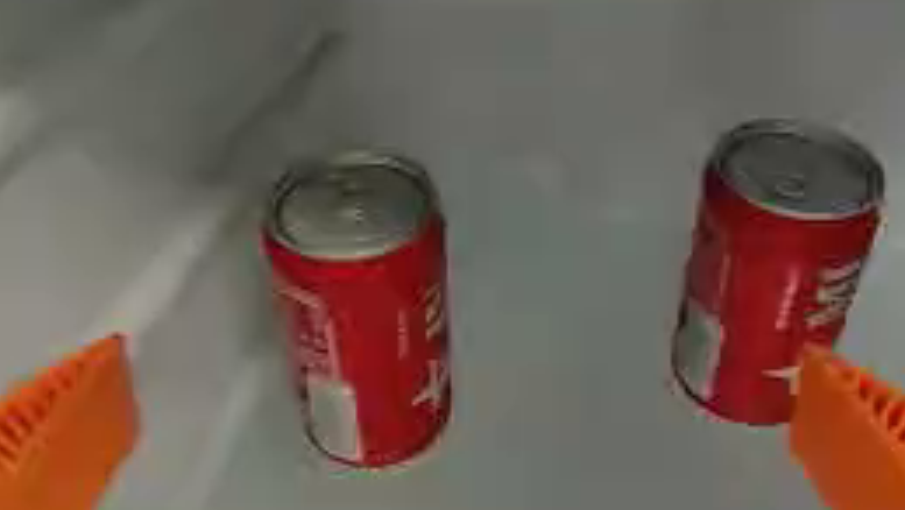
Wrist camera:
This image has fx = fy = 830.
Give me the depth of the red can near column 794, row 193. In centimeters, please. 26.6cm
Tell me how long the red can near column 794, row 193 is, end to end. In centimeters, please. 10.7cm
